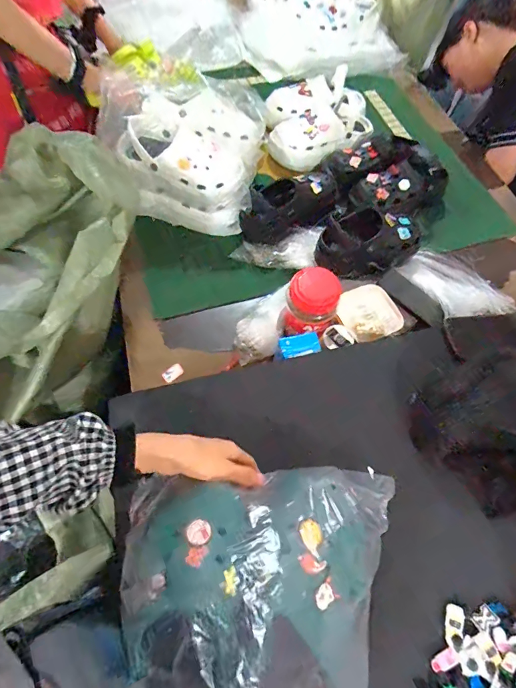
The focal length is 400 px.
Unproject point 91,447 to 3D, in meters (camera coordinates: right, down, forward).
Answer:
(-0.159, 0.099, 0.385)

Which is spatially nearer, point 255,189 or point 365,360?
point 365,360

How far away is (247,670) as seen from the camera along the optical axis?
0.31m

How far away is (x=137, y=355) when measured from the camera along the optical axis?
755 millimetres

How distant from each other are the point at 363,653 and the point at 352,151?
91.6cm

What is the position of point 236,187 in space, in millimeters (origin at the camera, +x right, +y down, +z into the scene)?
(-43, -320, 803)

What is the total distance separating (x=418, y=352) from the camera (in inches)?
25.01

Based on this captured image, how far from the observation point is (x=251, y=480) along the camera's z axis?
18.24 inches

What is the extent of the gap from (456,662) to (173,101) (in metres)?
0.97

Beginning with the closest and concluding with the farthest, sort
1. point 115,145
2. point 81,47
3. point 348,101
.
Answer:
point 115,145 → point 348,101 → point 81,47

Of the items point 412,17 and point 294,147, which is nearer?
point 294,147

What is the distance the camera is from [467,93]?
1.21 meters

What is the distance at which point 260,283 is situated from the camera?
0.83 m

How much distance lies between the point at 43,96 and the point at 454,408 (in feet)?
3.21

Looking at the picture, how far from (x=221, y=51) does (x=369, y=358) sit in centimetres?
119.4

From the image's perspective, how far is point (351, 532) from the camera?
443 mm

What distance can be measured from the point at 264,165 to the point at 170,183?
0.28 meters

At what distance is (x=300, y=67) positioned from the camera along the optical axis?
120.9 centimetres

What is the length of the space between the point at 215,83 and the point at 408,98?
55.4 centimetres

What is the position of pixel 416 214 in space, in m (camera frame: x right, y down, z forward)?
(0.358, -0.293, 0.884)

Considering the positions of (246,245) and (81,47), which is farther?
(81,47)

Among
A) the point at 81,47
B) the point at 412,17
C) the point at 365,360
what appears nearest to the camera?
the point at 365,360

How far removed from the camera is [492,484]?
0.55 meters
